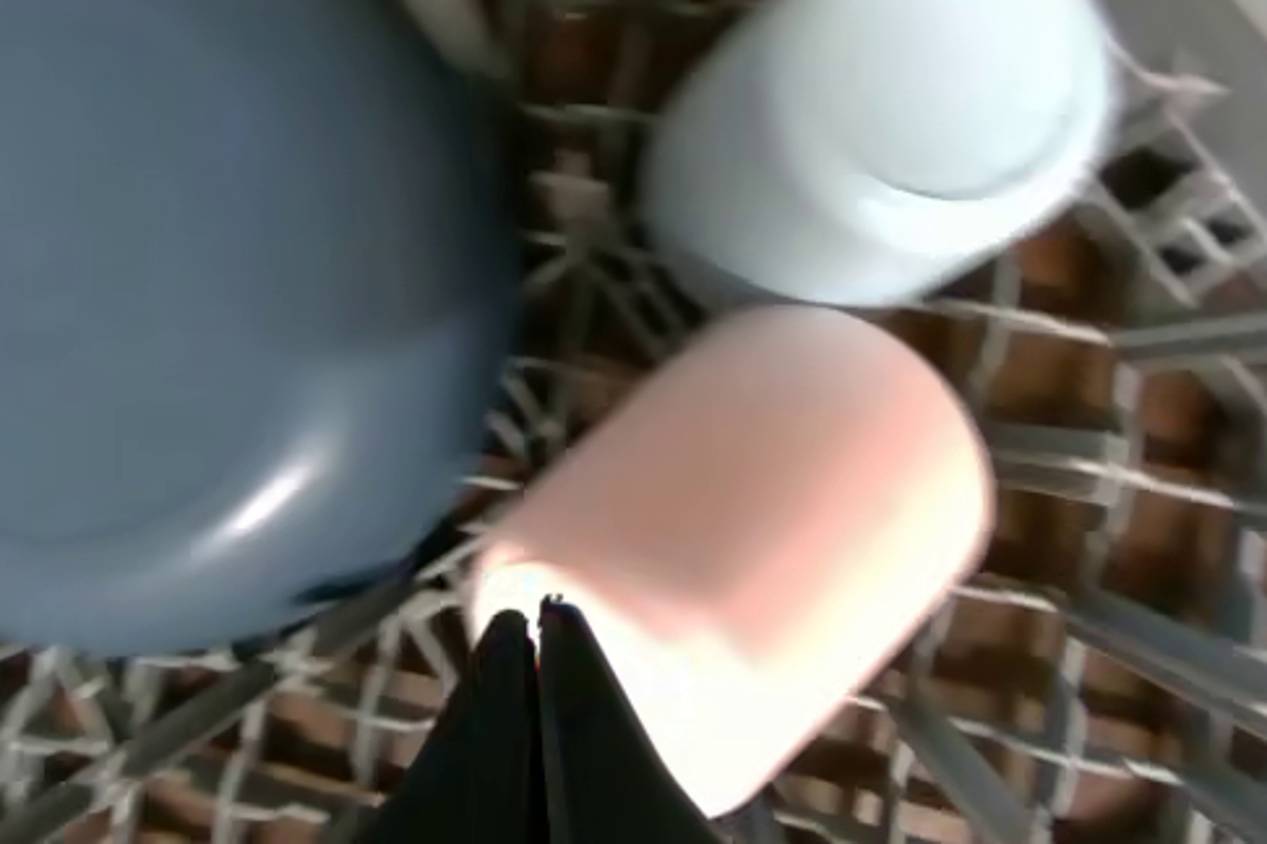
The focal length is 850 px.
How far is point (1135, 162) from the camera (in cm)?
24.1
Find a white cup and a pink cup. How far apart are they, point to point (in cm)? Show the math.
White cup: pixel (885, 126), depth: about 14.1 cm
Pink cup: pixel (759, 522), depth: about 14.5 cm
Gap in the image plane: about 7.0 cm
Depth gap = 14.5 - 14.1 = 0.4 cm
Straight-line distance = sqrt(gap in the image plane^2 + depth gap^2) = sqrt(7.0^2 + 0.4^2) = 7.0 cm
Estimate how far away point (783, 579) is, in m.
0.14
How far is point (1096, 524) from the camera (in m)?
0.23
